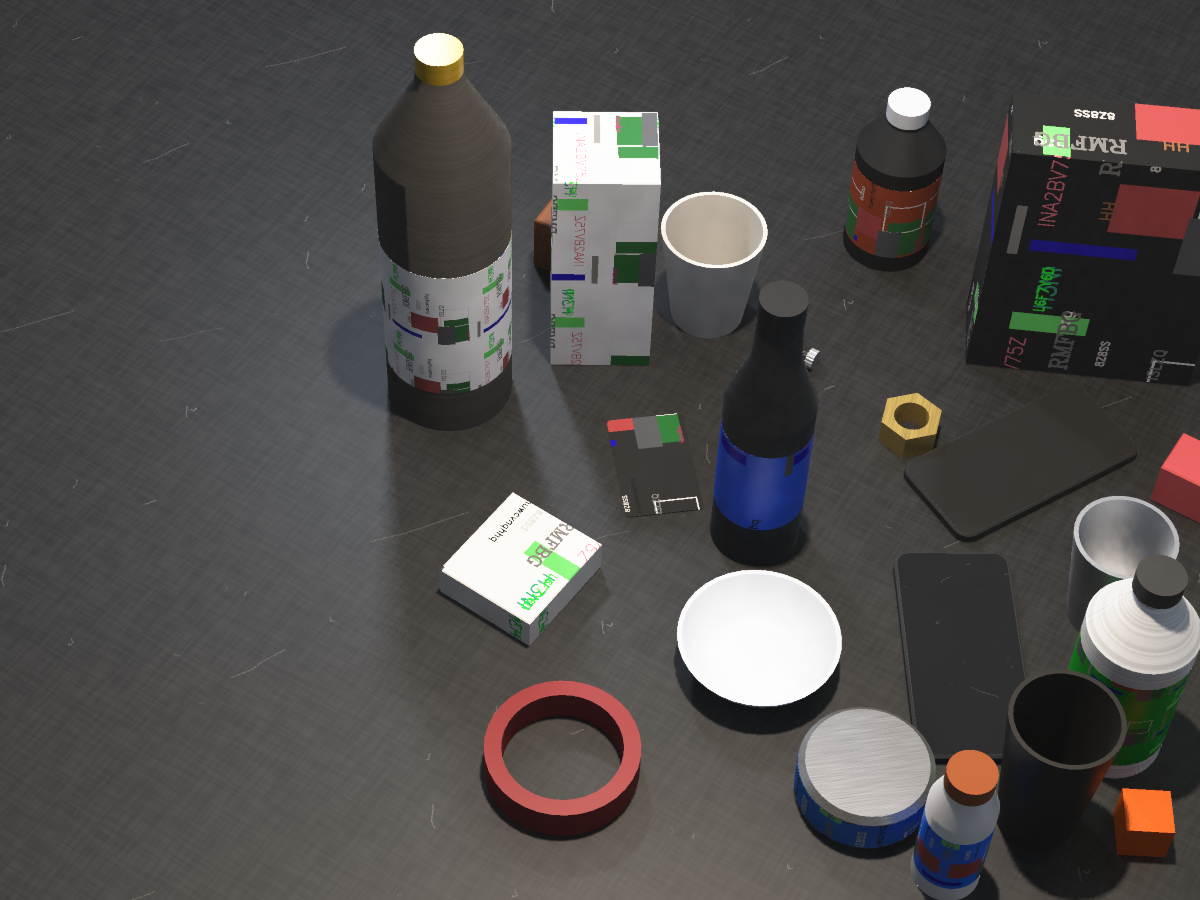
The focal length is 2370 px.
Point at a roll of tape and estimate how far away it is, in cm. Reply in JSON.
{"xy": [570, 810], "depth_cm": 144.0}
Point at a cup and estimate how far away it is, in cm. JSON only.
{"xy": [1061, 734], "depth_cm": 144.3}
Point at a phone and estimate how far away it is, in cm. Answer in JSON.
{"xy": [959, 648], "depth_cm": 154.1}
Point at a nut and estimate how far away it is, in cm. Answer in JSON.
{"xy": [911, 413], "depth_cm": 166.6}
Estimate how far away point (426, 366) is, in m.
1.60
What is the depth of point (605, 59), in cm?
190.3
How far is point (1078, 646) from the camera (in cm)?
144.2
